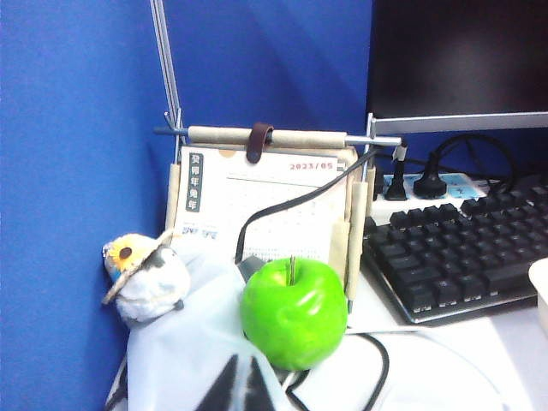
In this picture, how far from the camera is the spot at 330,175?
Looks like 352 mm.

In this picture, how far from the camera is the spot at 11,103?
Looks like 207 mm.

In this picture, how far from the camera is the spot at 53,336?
Looks like 233 mm.

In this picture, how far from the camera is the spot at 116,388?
Looks like 297 mm.

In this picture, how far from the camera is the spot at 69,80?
Looks like 268 mm.

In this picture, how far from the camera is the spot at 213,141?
Looks like 391 mm.

